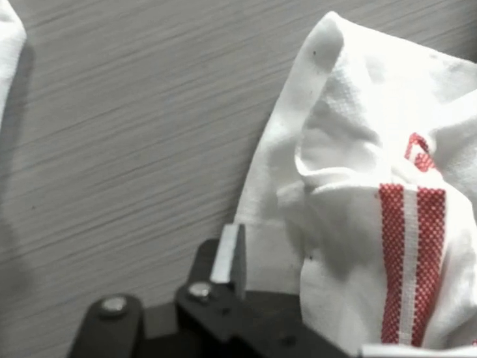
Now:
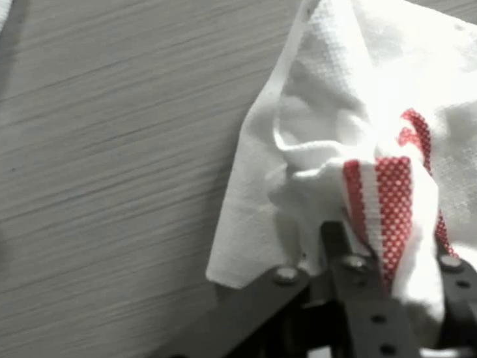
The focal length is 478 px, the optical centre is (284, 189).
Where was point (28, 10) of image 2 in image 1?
[33, 64]
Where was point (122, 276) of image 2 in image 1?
[138, 294]
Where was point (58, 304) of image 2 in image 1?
hidden
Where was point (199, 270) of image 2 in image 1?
hidden
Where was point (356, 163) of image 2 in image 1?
moved
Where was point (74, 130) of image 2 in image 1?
[85, 169]
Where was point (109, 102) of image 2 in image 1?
[115, 142]
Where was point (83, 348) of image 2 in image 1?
hidden
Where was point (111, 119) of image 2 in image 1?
[118, 158]
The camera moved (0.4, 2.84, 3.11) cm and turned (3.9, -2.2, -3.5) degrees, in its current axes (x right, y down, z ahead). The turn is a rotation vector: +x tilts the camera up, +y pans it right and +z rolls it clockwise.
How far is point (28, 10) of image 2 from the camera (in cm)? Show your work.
In image 1: (33, 64)
Lens distortion: small
With the camera's turn undone = (33, 64) rotated by (-3.9, 2.2, 3.5) degrees = (67, 86)
Disparity in y = 86 - 10 = 76 px
Pixels from centre = 86 - 189 = -103 px
Depth = (focal length · move down - pixels from centre · move ahead) / disparity = (478 · 2.84 - (-103) · 3.11) / 76 = (1357.52 - (-320.33)) / 76 = 1677.85 / 76 = 22.1 cm
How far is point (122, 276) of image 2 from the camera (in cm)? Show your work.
In image 1: (138, 294)
Lens distortion: small
With the camera's turn undone = (138, 294) rotated by (-3.9, 2.2, 3.5) degrees = (148, 319)
Disparity in y = 319 - 276 = 43 px
Pixels from centre = 319 - 189 = 130 px
Depth = (focal length · move down - pixels from centre · move ahead) / disparity = (478 · 2.84 - 130 · 3.11) / 43 = (1357.52 - 404.3) / 43 = 953.22 / 43 = 22.2 cm
